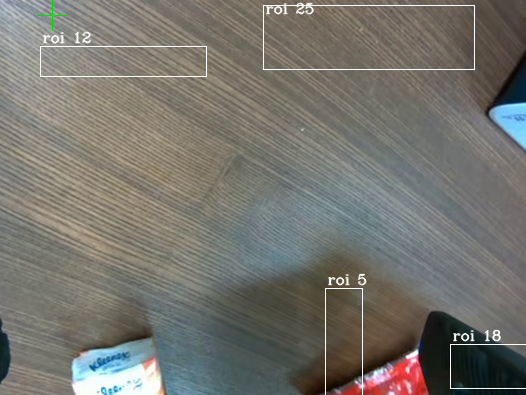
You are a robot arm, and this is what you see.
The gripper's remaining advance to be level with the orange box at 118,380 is 10.2 cm.
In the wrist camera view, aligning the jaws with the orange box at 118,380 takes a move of 5.8 cm to the left and 14.1 cm down.
